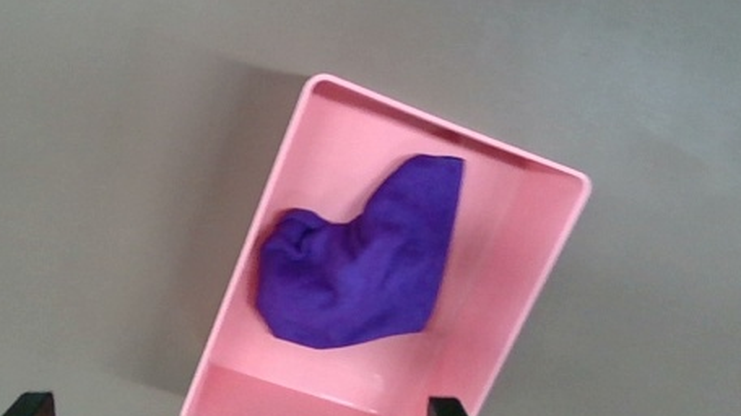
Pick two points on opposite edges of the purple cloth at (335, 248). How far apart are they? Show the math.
Real span ≈ 17.2 cm
Opposite edges: (266, 243), (446, 258)
Span in the image = √((446 - 266)² + (258 - 243)²) = 181 px
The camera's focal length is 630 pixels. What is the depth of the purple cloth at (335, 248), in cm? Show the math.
Distance from the camera = focal length × real span / span in the image = 630 × 17.2 / 181 = 59.9 cm
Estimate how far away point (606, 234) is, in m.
0.617
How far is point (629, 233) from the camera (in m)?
0.618
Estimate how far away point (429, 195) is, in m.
0.588
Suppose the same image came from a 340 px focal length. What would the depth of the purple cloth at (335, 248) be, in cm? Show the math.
Distance from the camera = focal length × real span / span in the image = 340 × 17.2 / 181 = 32.3 cm
